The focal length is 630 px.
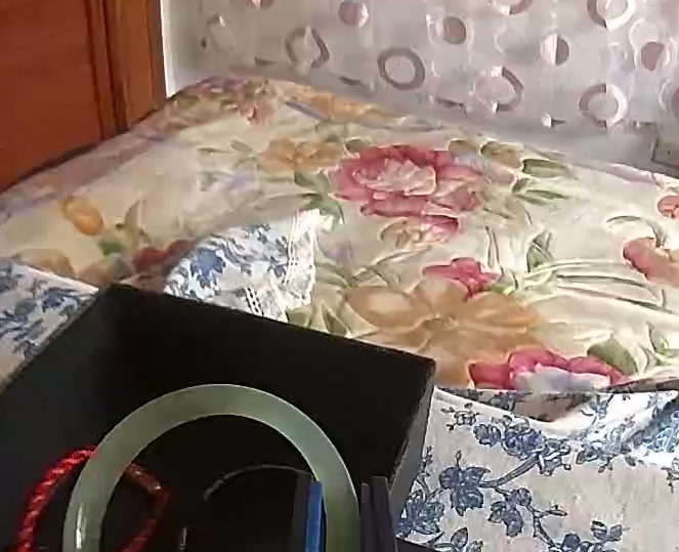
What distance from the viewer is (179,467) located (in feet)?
0.718

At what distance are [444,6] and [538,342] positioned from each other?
1447mm

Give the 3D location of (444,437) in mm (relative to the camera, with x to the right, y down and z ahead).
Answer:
(42, 63, 241)

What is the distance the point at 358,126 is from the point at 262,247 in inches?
21.57

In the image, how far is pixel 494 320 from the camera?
0.760 metres

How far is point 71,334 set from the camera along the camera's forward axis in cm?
21.1

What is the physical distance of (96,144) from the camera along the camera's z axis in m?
1.175

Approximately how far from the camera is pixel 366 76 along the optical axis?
80.74 inches

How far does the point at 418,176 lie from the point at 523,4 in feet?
3.266

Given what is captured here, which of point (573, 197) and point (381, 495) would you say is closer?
point (381, 495)

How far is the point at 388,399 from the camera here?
0.199 meters

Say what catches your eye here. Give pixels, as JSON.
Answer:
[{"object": "thin dark ring", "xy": [243, 481]}, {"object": "red cord bracelet", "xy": [58, 522]}, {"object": "pale green jade bangle", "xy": [133, 440]}, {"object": "black box", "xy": [243, 369]}]

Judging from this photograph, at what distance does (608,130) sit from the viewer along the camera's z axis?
1.846 meters

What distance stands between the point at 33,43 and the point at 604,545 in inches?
47.54

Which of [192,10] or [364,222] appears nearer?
[364,222]

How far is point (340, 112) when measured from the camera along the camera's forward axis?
52.53 inches

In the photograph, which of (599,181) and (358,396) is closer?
(358,396)

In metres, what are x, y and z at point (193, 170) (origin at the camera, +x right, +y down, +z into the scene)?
(-0.253, -0.186, 1.069)
